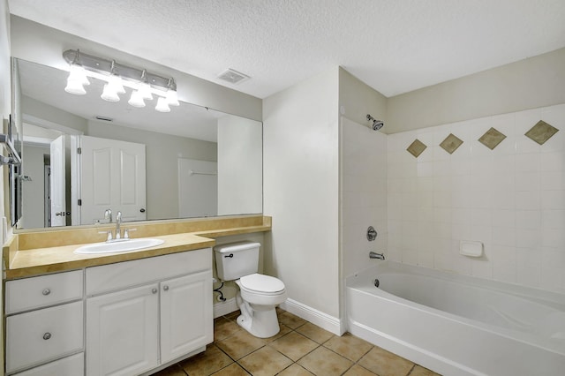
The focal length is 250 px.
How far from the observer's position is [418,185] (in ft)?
8.43

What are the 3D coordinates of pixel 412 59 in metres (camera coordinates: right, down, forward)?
(1.04, -1.02, 2.01)

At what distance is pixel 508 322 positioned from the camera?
192 centimetres

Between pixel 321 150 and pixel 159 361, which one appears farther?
pixel 321 150

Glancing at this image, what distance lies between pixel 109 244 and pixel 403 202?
2.65m

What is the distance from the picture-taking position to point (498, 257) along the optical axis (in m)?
2.09

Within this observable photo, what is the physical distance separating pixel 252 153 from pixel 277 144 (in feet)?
0.98

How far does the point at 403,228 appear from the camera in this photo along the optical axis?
8.71 ft

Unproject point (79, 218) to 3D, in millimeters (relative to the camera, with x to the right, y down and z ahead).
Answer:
(-1432, 215, 1783)

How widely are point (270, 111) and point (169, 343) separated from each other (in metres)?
2.23

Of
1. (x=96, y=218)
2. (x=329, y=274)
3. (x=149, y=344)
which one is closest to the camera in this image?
(x=149, y=344)

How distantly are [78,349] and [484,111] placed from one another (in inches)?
130

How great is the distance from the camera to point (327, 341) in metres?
2.04

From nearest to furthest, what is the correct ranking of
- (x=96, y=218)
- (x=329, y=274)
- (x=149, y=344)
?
(x=149, y=344), (x=96, y=218), (x=329, y=274)

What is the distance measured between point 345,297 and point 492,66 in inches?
90.2

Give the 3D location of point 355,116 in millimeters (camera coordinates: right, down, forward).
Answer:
(676, -668, 2342)

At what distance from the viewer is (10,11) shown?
1.48 m

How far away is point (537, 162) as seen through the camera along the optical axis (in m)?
1.93

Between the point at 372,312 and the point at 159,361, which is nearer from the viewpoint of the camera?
the point at 159,361

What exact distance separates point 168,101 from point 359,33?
5.12ft

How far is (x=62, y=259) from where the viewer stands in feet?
4.34

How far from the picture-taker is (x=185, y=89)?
2.25 m
